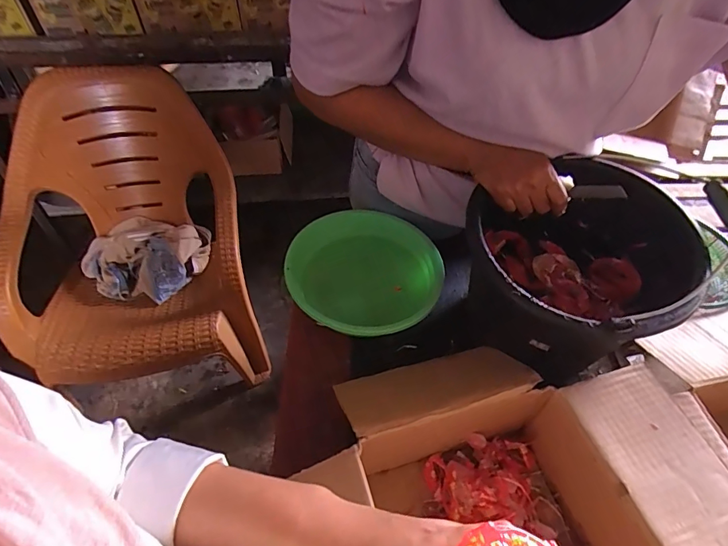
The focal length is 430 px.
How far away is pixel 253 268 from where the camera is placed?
4.839 ft

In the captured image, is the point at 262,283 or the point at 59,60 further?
the point at 262,283

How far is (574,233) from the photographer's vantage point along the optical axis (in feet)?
2.174

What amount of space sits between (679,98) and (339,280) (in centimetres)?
161.5

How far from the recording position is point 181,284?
3.833 ft

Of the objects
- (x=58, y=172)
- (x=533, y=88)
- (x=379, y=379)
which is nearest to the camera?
(x=533, y=88)

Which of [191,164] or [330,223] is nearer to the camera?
[330,223]

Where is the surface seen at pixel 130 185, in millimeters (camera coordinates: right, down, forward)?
(-661, -248, 1233)

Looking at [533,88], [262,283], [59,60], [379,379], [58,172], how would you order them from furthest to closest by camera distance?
[262,283] > [58,172] > [59,60] > [379,379] > [533,88]

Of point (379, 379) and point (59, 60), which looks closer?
point (379, 379)

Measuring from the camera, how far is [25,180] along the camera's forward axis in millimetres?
1168

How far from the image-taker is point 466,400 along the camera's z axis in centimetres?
48.2

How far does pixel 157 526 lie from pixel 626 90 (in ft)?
1.860

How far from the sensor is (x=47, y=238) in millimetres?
1479

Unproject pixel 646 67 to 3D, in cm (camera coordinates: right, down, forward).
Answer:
(28.7, -20.8, 44.1)

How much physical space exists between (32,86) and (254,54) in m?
0.565

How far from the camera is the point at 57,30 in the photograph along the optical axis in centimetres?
106.3

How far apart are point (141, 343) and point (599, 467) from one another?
97.3cm

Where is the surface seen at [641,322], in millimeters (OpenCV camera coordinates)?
(279, 49, 437)

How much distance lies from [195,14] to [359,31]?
866 millimetres

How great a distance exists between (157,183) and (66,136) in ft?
0.815

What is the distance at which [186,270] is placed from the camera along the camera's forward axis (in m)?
1.163

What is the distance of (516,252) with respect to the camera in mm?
616
